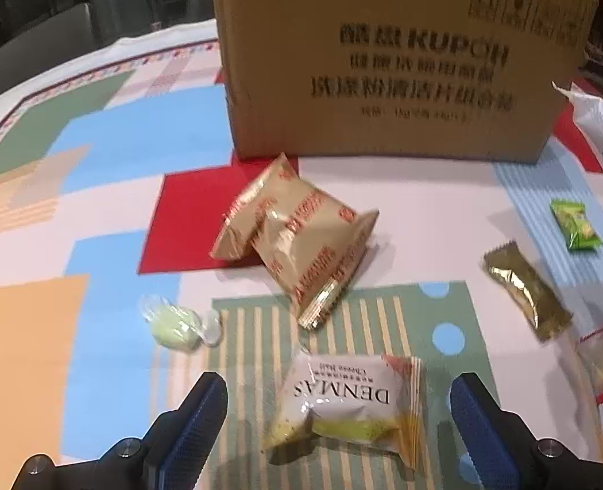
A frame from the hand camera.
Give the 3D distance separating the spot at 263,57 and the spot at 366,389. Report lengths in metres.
0.177 metres.

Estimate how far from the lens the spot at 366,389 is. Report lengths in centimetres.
11.8 centimetres.

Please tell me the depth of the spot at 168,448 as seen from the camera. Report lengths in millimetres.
71 millimetres.

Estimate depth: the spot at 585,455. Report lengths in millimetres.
106 millimetres.

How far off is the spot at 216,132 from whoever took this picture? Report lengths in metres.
0.274 metres.

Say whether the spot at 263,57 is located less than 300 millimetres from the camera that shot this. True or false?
True.

